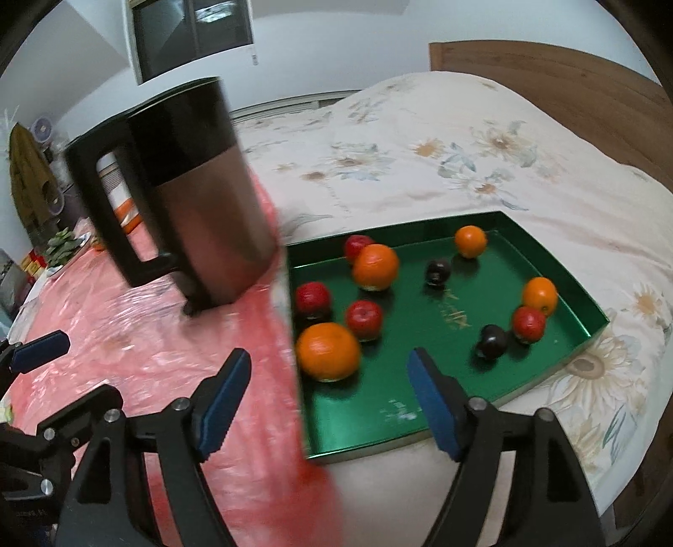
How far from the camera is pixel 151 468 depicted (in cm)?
12.0

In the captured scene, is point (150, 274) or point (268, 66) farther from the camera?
point (268, 66)

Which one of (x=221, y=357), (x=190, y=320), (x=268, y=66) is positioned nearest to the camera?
(x=221, y=357)

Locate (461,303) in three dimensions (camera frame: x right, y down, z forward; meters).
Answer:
(0.128, 0.020, 0.228)

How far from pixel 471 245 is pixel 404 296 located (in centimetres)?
10.5

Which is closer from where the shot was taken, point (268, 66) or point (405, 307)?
point (405, 307)

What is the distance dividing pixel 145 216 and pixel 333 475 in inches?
10.29

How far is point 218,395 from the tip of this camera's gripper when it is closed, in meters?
0.07

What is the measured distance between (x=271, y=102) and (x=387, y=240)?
1.85 m

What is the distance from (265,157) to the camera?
634 mm

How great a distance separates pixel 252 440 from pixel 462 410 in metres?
0.14

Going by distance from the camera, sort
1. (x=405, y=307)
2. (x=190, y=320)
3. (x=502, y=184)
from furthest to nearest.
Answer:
(x=502, y=184) > (x=190, y=320) > (x=405, y=307)

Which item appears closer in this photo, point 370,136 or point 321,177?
point 321,177

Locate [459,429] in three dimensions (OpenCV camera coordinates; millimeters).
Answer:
(39, 45, 62)

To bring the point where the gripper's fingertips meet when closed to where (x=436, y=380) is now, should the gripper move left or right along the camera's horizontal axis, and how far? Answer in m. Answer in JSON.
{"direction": "right", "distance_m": 0.039}

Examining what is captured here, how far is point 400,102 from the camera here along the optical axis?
0.66 m

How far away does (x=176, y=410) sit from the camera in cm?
6.6

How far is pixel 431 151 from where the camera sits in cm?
50.1

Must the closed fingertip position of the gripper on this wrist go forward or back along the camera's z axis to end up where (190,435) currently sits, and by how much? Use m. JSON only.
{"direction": "back", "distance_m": 0.069}

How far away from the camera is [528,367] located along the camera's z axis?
0.16 metres

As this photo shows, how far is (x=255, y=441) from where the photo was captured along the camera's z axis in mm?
143

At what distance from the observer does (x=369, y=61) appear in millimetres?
1388

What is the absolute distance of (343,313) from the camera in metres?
0.24

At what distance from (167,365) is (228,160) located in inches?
7.88

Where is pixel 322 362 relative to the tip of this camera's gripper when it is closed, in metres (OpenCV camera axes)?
(-0.005, 0.017, 0.036)

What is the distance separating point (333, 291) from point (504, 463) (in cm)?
21.9

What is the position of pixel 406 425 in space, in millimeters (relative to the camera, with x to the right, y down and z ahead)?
(53, 99, 154)
